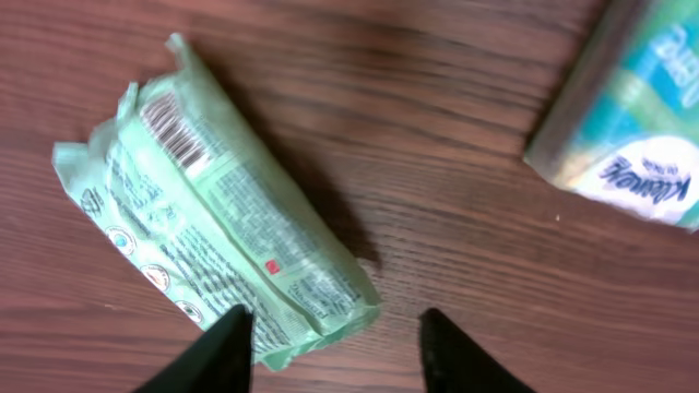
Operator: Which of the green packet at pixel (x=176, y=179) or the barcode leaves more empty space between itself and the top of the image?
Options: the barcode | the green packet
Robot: the green packet
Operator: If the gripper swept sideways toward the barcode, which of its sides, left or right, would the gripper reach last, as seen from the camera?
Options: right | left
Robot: left
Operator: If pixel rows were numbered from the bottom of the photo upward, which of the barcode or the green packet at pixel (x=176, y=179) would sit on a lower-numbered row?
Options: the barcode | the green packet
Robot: the green packet
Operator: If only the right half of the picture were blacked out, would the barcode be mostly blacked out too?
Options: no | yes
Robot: no
